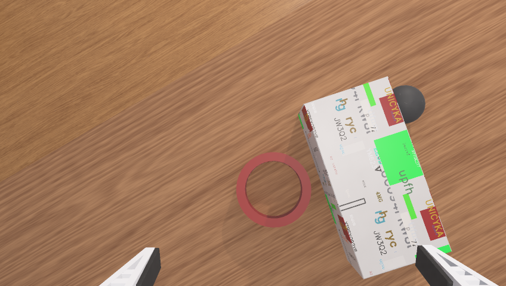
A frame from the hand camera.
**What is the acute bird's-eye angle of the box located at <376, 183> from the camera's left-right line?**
72 degrees

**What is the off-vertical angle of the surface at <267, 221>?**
90 degrees

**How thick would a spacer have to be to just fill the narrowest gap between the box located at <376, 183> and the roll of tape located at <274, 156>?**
15 mm

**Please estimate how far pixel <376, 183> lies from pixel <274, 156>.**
135 mm

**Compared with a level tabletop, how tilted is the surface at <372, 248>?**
0 degrees

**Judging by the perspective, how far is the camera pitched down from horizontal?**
85 degrees

